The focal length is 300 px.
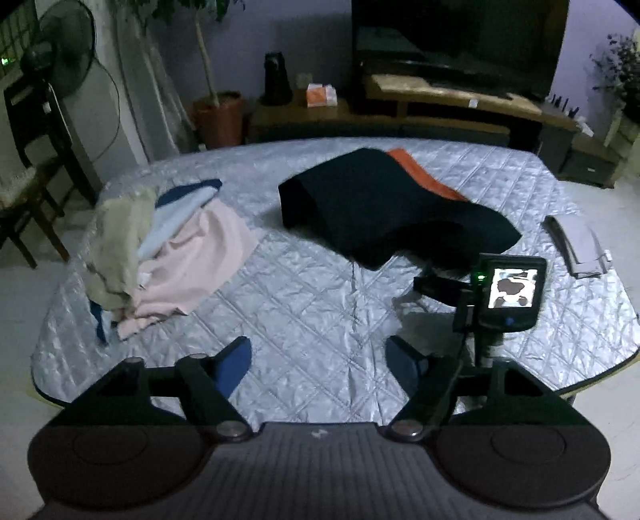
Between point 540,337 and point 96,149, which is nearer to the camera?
point 540,337

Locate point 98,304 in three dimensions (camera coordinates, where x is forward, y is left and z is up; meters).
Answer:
(0.411, 0.380, -0.054)

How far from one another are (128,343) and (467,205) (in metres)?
0.612

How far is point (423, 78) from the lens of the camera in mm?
1040

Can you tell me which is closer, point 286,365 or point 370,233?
point 286,365

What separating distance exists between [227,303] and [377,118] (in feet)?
3.242

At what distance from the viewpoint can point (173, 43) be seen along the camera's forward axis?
1.021m

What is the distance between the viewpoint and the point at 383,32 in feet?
2.876

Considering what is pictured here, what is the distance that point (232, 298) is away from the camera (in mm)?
443

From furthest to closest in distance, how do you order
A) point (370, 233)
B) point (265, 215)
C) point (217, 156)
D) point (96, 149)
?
point (96, 149) > point (217, 156) > point (265, 215) > point (370, 233)

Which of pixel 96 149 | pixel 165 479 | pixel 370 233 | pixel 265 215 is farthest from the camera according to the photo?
pixel 96 149

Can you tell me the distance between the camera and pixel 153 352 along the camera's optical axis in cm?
38.8

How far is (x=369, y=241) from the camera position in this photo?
459 mm

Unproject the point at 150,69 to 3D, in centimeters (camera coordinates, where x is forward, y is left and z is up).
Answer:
(85.0, 68.1, 82.4)

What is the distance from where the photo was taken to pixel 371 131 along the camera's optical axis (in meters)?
1.097

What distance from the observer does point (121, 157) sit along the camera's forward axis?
1065 millimetres

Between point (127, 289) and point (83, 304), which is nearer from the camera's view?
point (127, 289)

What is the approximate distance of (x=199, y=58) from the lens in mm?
1119

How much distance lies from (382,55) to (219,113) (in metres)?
0.701

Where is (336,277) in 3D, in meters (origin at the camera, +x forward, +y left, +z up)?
(0.460, -0.027, -0.007)

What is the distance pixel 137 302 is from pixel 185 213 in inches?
7.55

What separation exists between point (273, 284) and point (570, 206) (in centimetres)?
75.5

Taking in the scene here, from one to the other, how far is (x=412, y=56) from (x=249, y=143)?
2.585ft
